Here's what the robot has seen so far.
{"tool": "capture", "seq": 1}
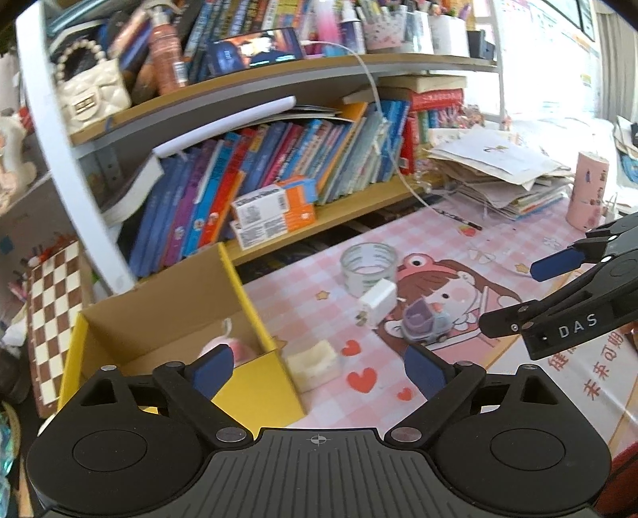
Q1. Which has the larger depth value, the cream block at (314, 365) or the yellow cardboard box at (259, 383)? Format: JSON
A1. {"estimate": "cream block"}

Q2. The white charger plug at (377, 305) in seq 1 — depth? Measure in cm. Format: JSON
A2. {"estimate_cm": 34.4}

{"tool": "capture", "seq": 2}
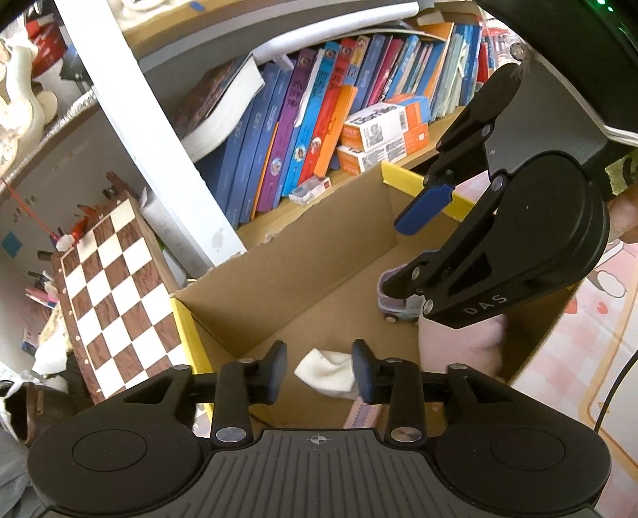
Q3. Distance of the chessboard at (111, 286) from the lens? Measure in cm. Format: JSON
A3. {"estimate_cm": 25.6}

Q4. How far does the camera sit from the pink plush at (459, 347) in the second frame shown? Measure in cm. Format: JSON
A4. {"estimate_cm": 18.6}

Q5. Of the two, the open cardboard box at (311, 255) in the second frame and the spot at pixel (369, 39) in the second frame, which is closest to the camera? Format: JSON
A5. {"estimate": "open cardboard box at (311, 255) in the second frame"}

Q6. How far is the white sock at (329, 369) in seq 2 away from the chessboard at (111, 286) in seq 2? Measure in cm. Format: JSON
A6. {"estimate_cm": 23.5}

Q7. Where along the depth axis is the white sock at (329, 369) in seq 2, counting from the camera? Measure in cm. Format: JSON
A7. {"estimate_cm": 23.1}

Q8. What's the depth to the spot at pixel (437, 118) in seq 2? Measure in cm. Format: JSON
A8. {"estimate_cm": 48.9}

